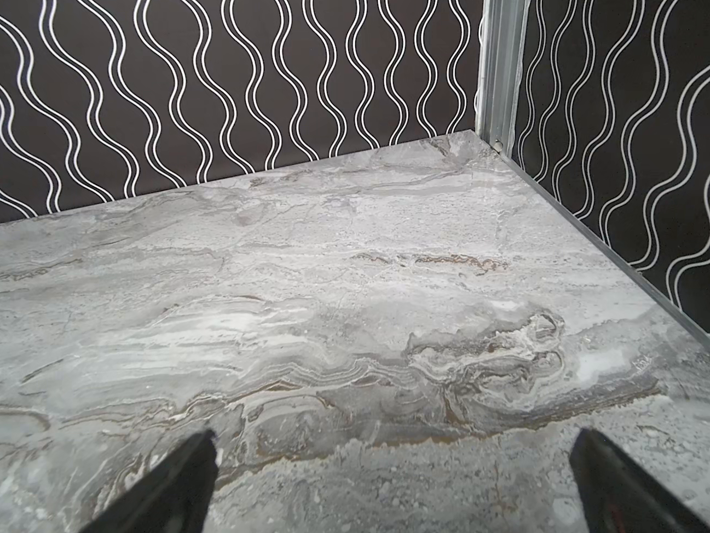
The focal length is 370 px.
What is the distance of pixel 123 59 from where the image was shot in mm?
390

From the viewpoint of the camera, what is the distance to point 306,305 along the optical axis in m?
0.277

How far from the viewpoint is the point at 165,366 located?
0.842 ft

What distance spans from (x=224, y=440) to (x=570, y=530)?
0.174 meters

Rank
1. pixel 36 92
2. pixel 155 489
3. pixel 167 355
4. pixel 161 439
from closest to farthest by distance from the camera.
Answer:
pixel 155 489
pixel 161 439
pixel 167 355
pixel 36 92

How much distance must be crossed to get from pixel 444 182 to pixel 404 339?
192 millimetres

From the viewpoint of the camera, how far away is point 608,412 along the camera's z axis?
186 millimetres

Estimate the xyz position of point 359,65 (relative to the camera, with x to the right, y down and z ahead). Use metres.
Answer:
(0.007, -0.222, 0.422)

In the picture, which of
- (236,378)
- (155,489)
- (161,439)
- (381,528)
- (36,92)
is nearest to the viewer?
(155,489)

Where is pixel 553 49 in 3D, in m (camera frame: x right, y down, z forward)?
(0.208, -0.214, 0.350)

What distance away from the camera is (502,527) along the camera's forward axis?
0.162 m

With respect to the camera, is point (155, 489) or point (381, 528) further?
point (381, 528)

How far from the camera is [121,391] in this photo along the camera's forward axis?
248mm

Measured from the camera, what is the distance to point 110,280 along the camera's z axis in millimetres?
329

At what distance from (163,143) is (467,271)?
374 millimetres

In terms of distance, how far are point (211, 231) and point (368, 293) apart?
17.6 cm

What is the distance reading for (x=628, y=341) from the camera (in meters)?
0.212

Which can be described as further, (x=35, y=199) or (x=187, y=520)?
(x=35, y=199)

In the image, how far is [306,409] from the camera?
0.218 m

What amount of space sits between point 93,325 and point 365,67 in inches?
13.97

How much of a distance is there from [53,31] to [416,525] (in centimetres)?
49.0

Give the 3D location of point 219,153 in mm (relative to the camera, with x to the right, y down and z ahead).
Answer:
(-160, -130, 457)

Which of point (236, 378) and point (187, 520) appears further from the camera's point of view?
point (236, 378)
